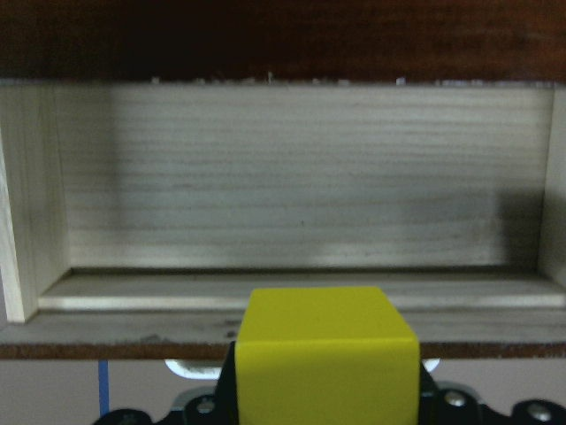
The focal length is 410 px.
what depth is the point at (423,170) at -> about 246 mm
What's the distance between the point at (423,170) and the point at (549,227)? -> about 84 mm
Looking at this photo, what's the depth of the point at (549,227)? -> about 247 mm
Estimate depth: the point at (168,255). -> about 250 mm
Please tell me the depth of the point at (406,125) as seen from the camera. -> about 242 mm
